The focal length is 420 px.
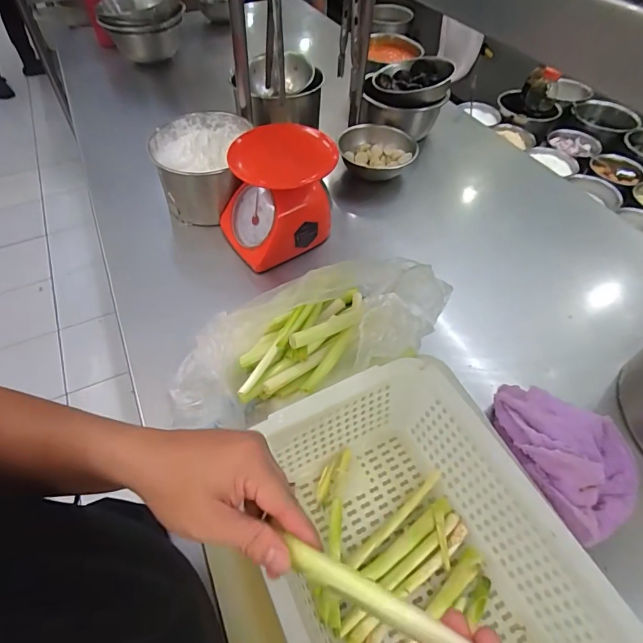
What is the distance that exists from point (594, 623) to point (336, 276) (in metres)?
0.390

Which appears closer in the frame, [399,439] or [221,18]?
[399,439]

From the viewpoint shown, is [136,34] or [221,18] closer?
[136,34]

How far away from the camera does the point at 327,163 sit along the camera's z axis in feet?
1.949

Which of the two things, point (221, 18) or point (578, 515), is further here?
point (221, 18)

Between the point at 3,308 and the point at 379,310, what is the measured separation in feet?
6.305

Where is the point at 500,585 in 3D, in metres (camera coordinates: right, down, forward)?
(0.168, 0.248, 0.432)

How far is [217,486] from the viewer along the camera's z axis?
0.255 metres

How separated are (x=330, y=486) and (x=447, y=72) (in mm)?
866

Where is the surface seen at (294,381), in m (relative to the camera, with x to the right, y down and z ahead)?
(-0.034, 0.068, 0.494)

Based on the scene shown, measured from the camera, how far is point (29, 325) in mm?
1678

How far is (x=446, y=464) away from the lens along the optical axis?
465mm

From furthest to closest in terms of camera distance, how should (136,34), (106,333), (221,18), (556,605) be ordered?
(106,333) → (221,18) → (136,34) → (556,605)

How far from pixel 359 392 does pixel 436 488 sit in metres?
0.139

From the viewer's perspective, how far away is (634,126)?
1.109 m

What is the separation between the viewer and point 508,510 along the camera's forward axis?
0.411 m

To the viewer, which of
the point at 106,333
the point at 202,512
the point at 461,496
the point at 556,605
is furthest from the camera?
the point at 106,333

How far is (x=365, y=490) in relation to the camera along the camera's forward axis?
18.52 inches

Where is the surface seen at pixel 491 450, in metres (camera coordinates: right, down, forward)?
(0.155, 0.117, 0.410)

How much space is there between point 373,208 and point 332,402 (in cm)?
50.6

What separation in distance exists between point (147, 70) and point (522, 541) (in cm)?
135.4

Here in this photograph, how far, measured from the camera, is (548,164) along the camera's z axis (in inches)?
40.05

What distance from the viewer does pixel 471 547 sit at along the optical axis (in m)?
0.440
